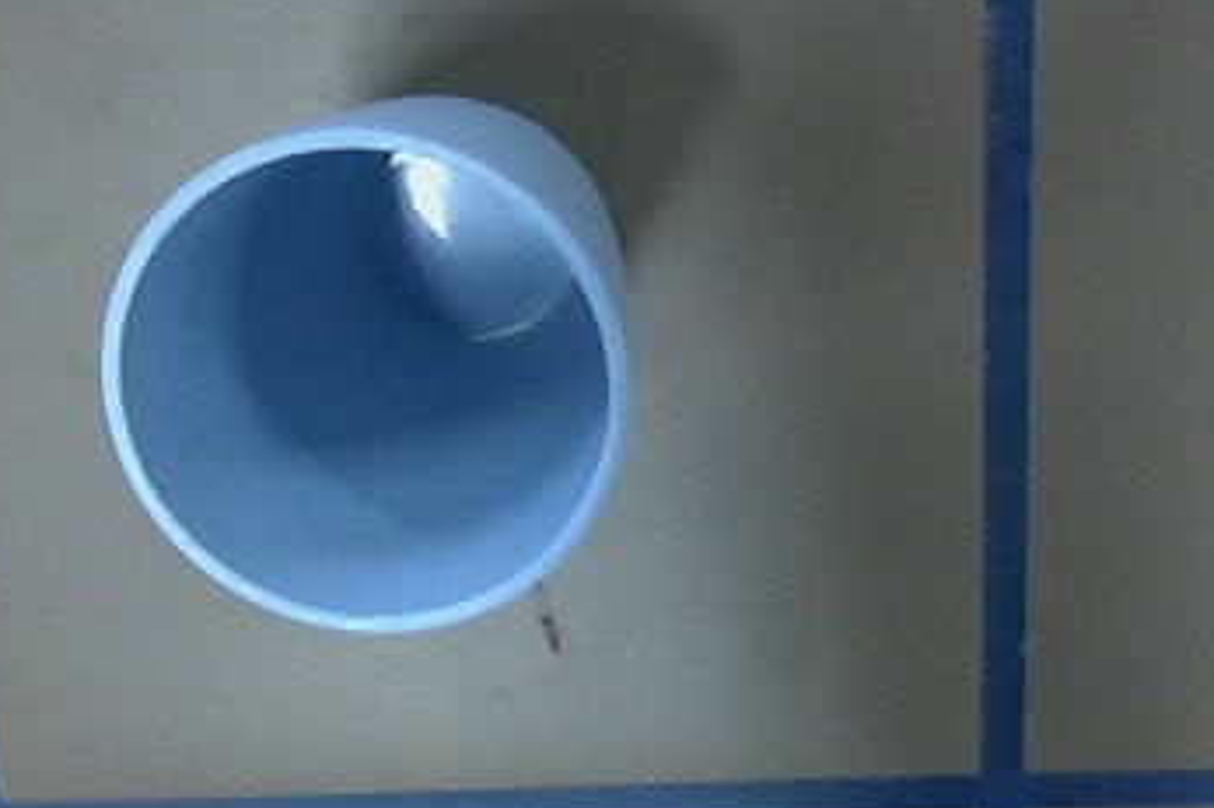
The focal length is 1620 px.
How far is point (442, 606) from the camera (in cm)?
26.0
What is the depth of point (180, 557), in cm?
36.8
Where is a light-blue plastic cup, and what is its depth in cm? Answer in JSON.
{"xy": [369, 323], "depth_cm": 33.7}
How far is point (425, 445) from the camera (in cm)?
31.3
